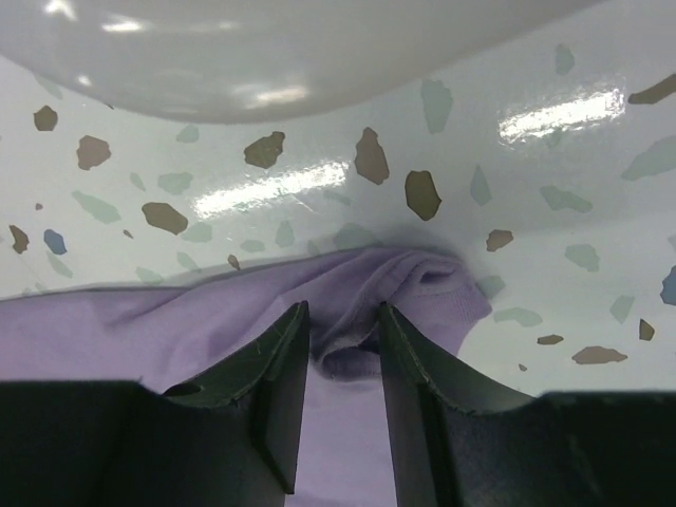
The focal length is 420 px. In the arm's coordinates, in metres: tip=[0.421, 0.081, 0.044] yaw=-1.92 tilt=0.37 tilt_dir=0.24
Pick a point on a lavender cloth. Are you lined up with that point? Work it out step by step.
Lavender cloth: at (155, 337)
Where the gripper would land: (353, 278)
Error right in the image ≈ -0.105 m
Error up in the image ≈ -0.054 m
Image right, in the arm's axes = (cos(yaw), sin(yaw)) = (cos(-1.92), sin(-1.92)) = (-0.342, -0.940)
Image up, in the arm's axes = (-sin(yaw), cos(yaw)) = (0.940, -0.342)
Move = error right * image right + error up * image up = -0.105 * (-0.342, -0.940) + (-0.054) * (0.940, -0.342) = (-0.015, 0.117) m
Goal = tip + move = (0.421, 0.081) + (-0.015, 0.117) = (0.406, 0.198) m
Length of the move = sqrt((-0.015)^2 + 0.117^2) = 0.118 m
Lined up (within 0.02 m)? 0.118 >= 0.02, so no
